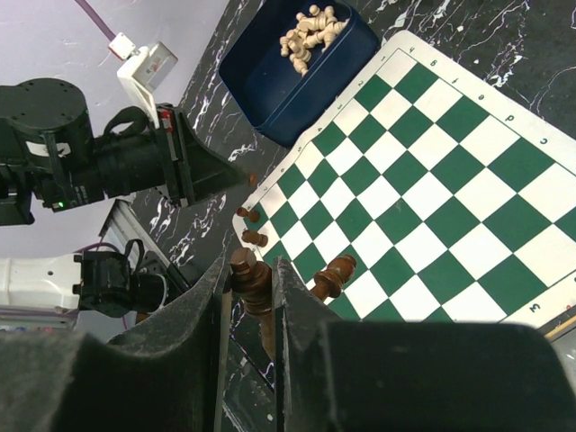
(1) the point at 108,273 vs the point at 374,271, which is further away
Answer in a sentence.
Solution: I'd go with the point at 108,273.
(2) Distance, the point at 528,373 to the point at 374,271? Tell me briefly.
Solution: Estimated: 14.9 in.
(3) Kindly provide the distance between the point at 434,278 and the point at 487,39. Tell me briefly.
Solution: roughly 9.6 in
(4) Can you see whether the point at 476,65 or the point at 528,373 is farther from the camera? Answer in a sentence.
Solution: The more distant is the point at 476,65.
